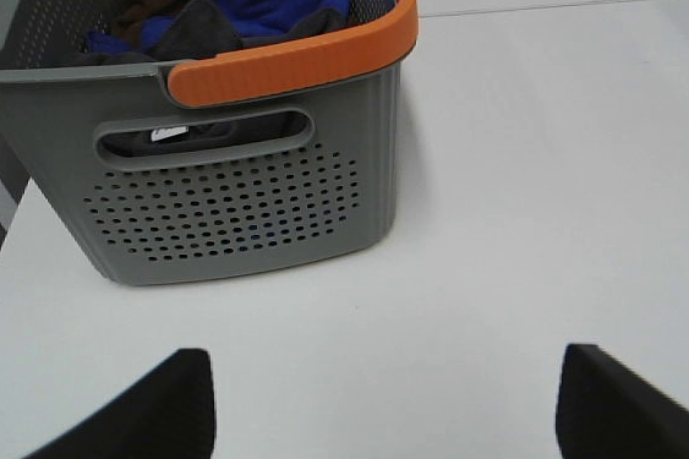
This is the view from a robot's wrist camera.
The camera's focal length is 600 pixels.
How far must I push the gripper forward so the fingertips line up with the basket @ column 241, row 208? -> roughly 27.4 centimeters
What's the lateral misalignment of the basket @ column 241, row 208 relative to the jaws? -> left 8.9 centimeters
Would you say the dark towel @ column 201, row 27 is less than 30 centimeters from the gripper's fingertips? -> no
